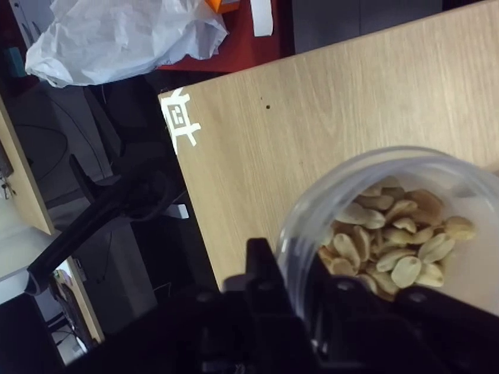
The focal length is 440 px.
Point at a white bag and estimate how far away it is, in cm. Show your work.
Pixel: (111, 39)
Endpoints: (34, 43), (219, 43)
Apparent size = 219 - 34 = 185 px
Real size ≈ 36.5 cm
Distance from the camera = focal length · real size / apparent size = 440 · 36.5 / 185 = 86.8 cm
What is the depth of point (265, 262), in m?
0.15
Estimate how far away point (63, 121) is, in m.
2.83
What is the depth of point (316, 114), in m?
0.53
